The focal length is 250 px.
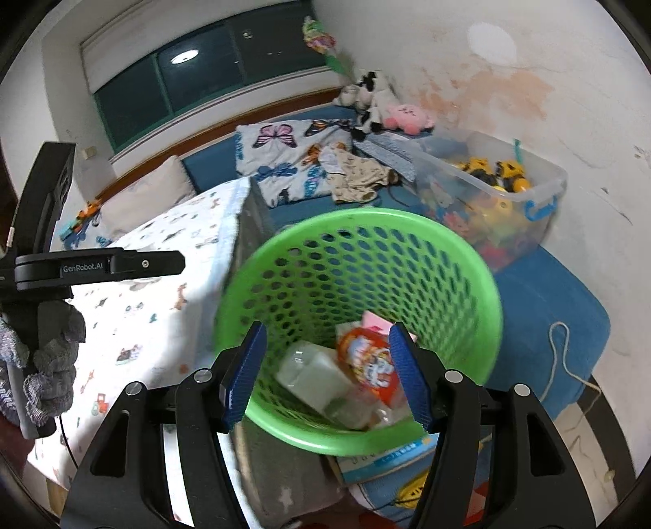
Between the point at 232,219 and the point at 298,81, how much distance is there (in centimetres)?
178.9

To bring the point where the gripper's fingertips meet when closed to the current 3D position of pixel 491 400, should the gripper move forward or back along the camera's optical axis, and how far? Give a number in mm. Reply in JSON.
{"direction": "back", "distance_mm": 66}

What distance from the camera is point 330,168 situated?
1.057m

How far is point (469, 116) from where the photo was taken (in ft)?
2.242

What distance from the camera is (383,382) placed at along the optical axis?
0.245 meters

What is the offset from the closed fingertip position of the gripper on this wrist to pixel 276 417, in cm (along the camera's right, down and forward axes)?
(-3.7, 7.4, 2.2)

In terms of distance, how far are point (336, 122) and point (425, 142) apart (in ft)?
2.049

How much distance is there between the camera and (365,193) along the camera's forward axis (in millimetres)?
943

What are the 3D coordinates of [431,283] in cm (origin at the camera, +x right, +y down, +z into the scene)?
(13.2, 2.6, 29.7)

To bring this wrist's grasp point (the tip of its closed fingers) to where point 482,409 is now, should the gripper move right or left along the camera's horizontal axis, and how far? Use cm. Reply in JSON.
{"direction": "right", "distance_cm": 5.0}

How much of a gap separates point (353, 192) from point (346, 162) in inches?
7.47

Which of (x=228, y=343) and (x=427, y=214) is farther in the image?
(x=427, y=214)

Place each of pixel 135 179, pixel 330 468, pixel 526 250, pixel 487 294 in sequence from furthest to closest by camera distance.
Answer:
pixel 135 179
pixel 526 250
pixel 330 468
pixel 487 294

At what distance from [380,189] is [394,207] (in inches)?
6.31

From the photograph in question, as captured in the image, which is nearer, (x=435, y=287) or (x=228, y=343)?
(x=228, y=343)

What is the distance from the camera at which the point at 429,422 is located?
6.1cm

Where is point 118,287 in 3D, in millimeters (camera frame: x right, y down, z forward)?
(-399, 48, 355)

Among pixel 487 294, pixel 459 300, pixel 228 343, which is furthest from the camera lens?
pixel 459 300

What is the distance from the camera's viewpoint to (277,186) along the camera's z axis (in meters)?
1.098

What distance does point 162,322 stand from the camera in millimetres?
259

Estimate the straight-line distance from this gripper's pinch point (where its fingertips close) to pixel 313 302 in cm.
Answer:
24.8

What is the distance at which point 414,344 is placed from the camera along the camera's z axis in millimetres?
95

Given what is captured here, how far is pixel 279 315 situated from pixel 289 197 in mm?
854

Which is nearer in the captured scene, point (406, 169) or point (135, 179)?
point (406, 169)

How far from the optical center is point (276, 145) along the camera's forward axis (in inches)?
43.46

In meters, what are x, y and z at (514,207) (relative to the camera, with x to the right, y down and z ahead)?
(0.400, -0.118, 0.417)

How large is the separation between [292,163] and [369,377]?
1.073 m
